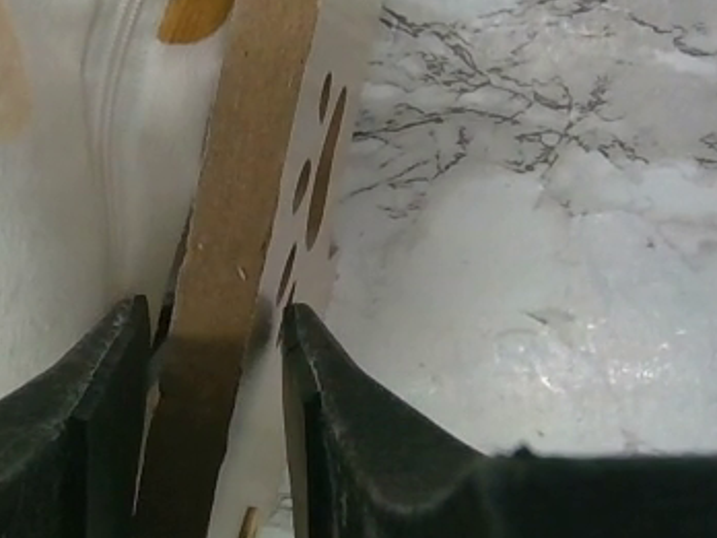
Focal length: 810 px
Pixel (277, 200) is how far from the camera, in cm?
Approx. 12.9 cm

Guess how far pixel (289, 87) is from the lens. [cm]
Approx. 12.5 cm

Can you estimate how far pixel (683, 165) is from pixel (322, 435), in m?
Approx. 0.199 m

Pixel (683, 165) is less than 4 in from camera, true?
No

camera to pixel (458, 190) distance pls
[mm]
Approx. 262 mm

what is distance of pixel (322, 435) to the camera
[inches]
Approx. 3.5 in

